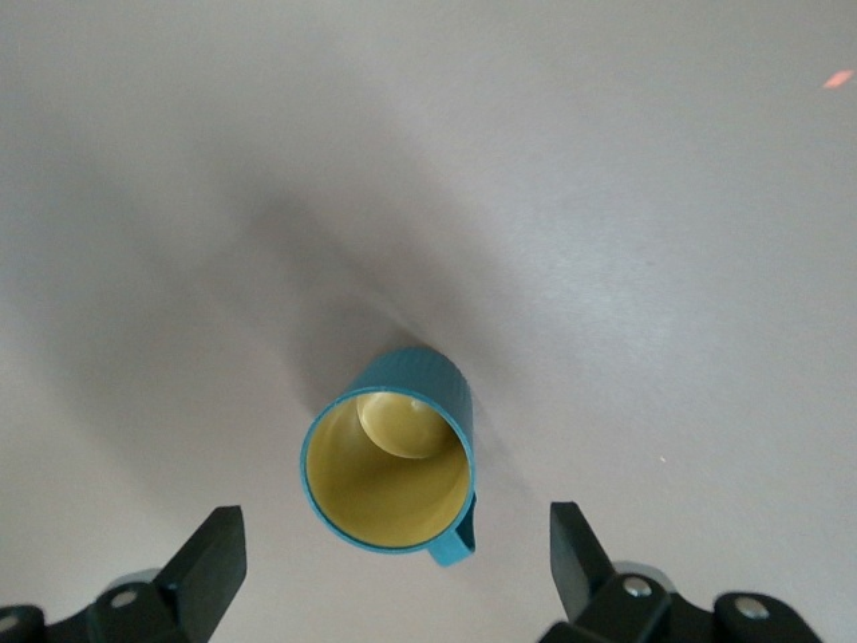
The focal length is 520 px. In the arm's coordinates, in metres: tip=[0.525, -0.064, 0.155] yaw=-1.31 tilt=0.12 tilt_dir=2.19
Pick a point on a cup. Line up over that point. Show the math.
Cup: pixel (388, 465)
Spot straight below the gripper: (440, 384)
Offset right in the picture ≈ -0.027 m
Offset up in the picture ≈ -0.040 m
Picture right, in the arm's axes = (cos(yaw), sin(yaw)) = (cos(-1.31), sin(-1.31)) = (0.258, -0.966)
Picture up, in the arm's axes = (-sin(yaw), cos(yaw)) = (0.966, 0.258)
Move = offset right * picture right + offset up * picture up = -0.027 * (0.258, -0.966) + (-0.040) * (0.966, 0.258) = (-0.046, 0.016) m
Target = tip + move = (0.525, -0.064) + (-0.046, 0.016) = (0.479, -0.048) m
Length of the move = sqrt((-0.046)^2 + 0.016^2) = 0.049 m
Already lined up (within 0.02 m)? 0.049 >= 0.02, so no
